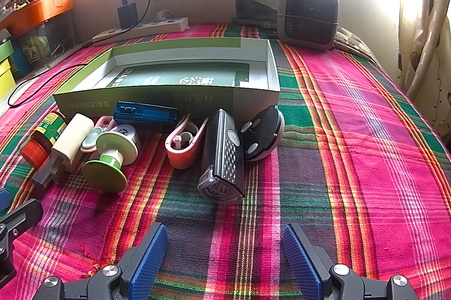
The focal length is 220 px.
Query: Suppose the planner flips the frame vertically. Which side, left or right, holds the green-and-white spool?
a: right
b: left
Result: b: left
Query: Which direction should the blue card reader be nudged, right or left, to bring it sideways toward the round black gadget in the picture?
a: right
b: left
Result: a: right
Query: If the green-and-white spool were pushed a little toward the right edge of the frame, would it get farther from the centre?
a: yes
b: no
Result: b: no
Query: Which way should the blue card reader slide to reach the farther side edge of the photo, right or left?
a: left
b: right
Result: b: right
